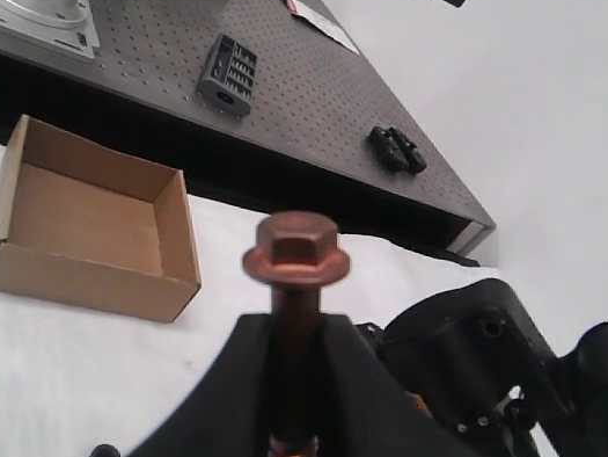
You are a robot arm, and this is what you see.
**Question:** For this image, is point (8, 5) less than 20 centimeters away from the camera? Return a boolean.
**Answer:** False

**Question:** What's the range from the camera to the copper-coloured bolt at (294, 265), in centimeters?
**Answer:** 10.2 centimeters.

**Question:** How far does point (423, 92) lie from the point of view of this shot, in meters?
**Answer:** 1.235 meters.

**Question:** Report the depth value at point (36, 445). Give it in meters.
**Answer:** 0.349 meters.

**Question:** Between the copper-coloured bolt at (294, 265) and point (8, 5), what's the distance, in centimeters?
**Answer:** 56.6 centimeters.

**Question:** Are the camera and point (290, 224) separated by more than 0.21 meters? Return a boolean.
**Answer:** False

